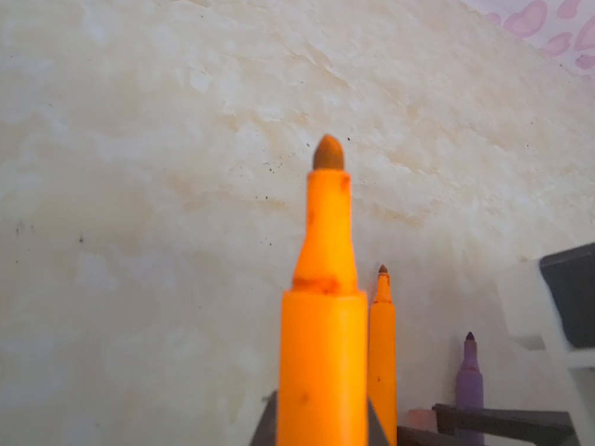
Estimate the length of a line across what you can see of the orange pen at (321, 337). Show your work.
Real size ≈ 1.4 cm
Opposite edges: (281, 337), (366, 338)
Size in pixels = √((366 − 281)² + (338 − 337)²) = 85 px
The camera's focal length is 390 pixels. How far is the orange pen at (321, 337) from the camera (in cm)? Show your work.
Distance from the camera = focal length × real size / size in pixels = 390 × 1.4 / 85 = 6.4 cm
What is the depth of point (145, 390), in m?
0.171
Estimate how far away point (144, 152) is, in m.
0.219
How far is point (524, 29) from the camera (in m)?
0.607
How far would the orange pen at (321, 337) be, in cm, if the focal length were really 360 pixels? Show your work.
Distance from the camera = focal length × real size / size in pixels = 360 × 1.4 / 85 = 5.9 cm
